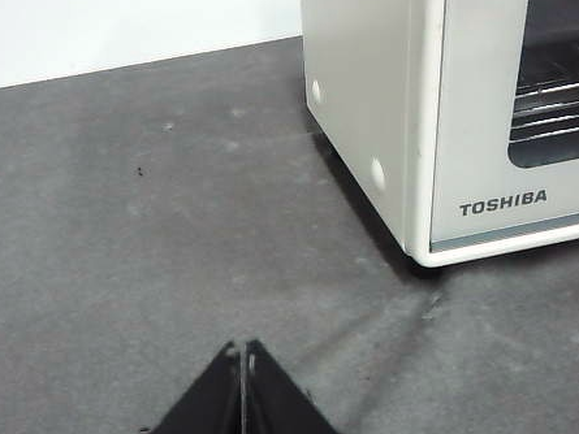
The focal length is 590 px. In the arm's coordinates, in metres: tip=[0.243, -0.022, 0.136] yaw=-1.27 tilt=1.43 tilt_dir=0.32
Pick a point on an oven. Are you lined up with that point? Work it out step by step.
Oven: at (364, 74)
Going straight down, the gripper lands: below the picture
Error right in the picture ~ 0.059 m
Error up in the picture ~ 0.201 m
Picture right, in the arm's axes = (cos(yaw), sin(yaw)) = (cos(-1.27), sin(-1.27)) = (0.296, -0.955)
Picture up, in the arm's axes = (-sin(yaw), cos(yaw)) = (0.955, 0.296)
Move = error right * picture right + error up * picture up = 0.059 * (0.296, -0.955) + 0.201 * (0.955, 0.296) = (0.209, 0.003) m
Goal = tip + move = (0.243, -0.022) + (0.209, 0.003) = (0.452, -0.019) m
Distance to move = sqrt(0.209**2 + 0.003**2) = 0.209 m
Lined up (within 0.02 m)? 0.209 >= 0.02, so no
